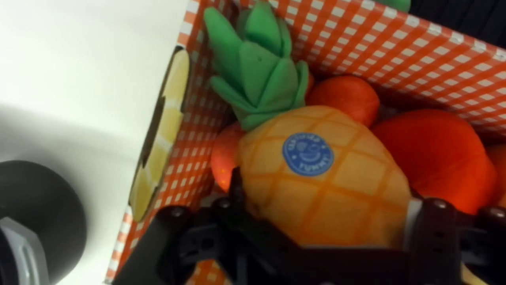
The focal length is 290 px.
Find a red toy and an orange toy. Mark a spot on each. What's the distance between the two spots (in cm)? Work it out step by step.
Red toy: at (223, 163), depth ≈ 18.8 cm
Orange toy: at (345, 93), depth ≈ 18.1 cm
Difference in the image plane ≈ 8.8 cm
Depth difference = 18.8 − 18.1 = 0.7 cm
Straight-line distance = √(difference in the image plane² + depth difference²) = √(8.8² + 0.7²) = 8.8 cm
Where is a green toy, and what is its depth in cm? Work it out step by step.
Position in the image: (259, 82)
Opposite edges: (218, 74), (291, 41)
Size in pixels = √((291 − 218)² + (74 − 41)²) = 80 px
True size ≈ 4.2 cm
Depth = focal length × true size ÷ size in pixels = 290 × 4.2 ÷ 80 = 15.2 cm
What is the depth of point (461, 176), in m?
0.163
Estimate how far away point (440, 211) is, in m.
0.112
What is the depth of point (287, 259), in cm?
8.1
